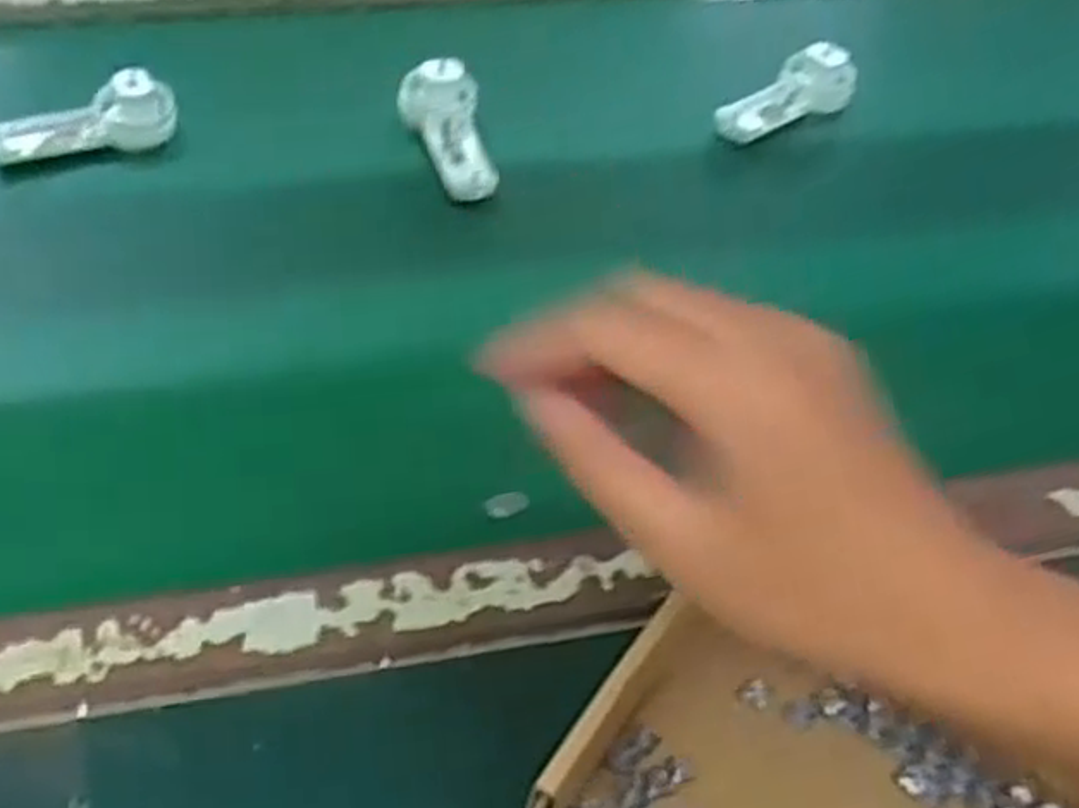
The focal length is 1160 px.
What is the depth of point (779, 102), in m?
0.621
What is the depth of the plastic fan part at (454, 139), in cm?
59.1
